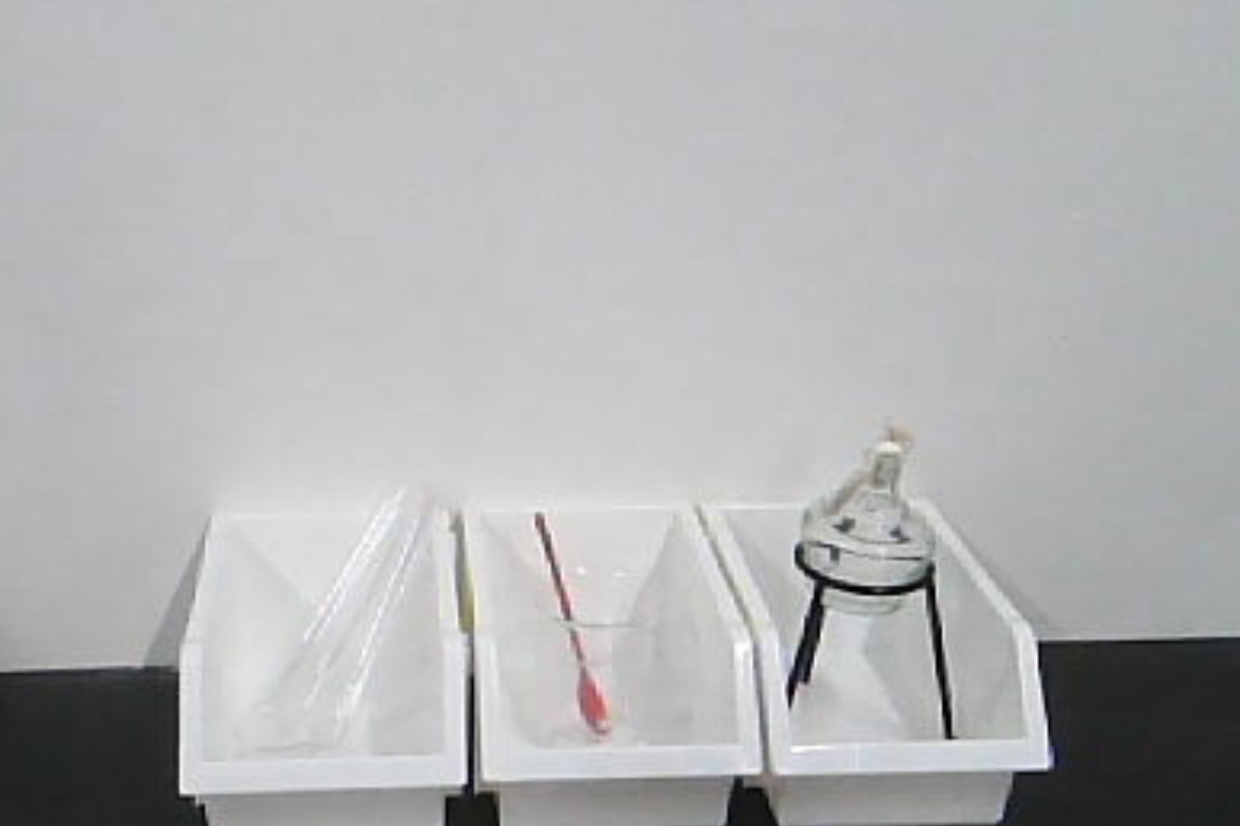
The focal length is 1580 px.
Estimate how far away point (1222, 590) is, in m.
1.103
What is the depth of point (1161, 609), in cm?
110.9
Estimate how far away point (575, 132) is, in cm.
94.1
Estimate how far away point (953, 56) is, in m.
0.940
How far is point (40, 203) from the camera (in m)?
0.937
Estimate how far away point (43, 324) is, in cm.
96.5
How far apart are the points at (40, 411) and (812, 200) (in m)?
0.496
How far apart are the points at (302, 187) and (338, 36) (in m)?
0.089
